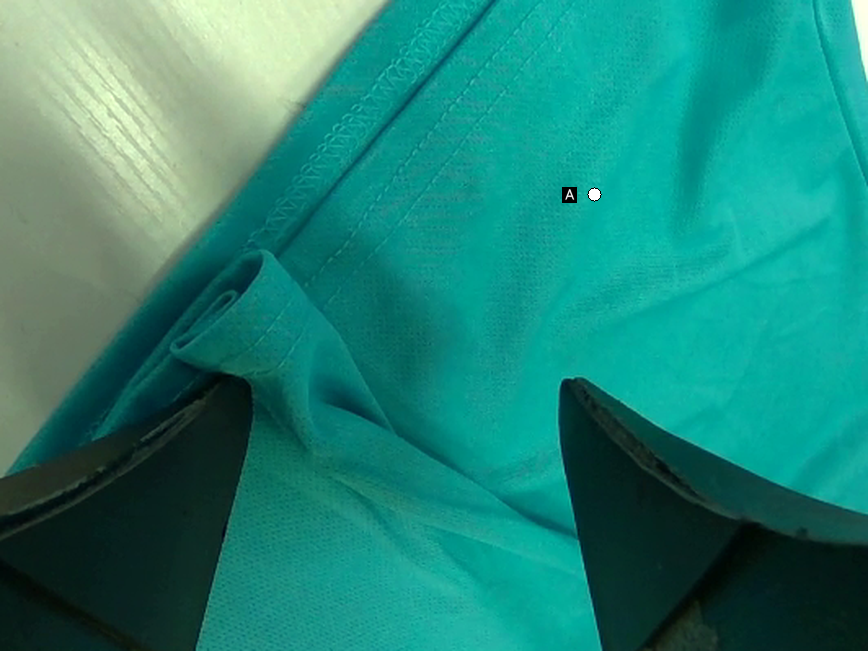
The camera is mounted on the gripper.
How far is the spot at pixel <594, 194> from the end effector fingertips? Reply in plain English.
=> Straight-line range from the fingertips to the spot at pixel <594, 194>: 8.9 centimeters.
